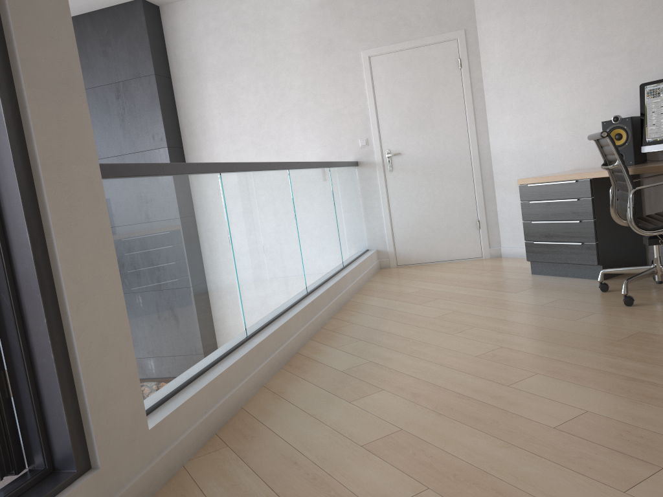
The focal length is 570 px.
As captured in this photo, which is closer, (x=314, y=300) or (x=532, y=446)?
(x=532, y=446)

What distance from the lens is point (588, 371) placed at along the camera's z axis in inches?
93.8

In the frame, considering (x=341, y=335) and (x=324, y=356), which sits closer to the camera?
(x=324, y=356)

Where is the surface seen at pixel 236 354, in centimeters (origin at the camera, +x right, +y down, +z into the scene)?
(-44, 49, 268)

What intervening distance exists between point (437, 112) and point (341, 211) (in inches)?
55.1

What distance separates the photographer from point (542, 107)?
477cm

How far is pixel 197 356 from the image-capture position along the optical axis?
2436 mm

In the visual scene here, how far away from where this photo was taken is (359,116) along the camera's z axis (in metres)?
5.63

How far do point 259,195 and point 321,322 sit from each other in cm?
99

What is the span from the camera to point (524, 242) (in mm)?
5203

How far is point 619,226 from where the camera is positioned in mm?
3997

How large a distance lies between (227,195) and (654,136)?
287 centimetres

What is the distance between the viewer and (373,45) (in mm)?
5493

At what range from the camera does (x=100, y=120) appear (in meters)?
6.03

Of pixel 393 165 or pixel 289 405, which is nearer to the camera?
pixel 289 405

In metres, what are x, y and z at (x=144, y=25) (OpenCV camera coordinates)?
(-1.87, -2.23, 5.74)

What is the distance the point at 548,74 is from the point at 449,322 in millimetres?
2463

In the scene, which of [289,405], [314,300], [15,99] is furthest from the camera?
[314,300]

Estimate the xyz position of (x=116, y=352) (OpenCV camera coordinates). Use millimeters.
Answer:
(-674, 325, 1798)

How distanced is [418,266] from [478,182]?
982 millimetres

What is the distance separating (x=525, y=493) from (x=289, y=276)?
2207 millimetres

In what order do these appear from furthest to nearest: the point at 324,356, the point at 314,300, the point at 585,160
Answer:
the point at 585,160, the point at 314,300, the point at 324,356

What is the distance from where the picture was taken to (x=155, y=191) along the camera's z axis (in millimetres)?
2264
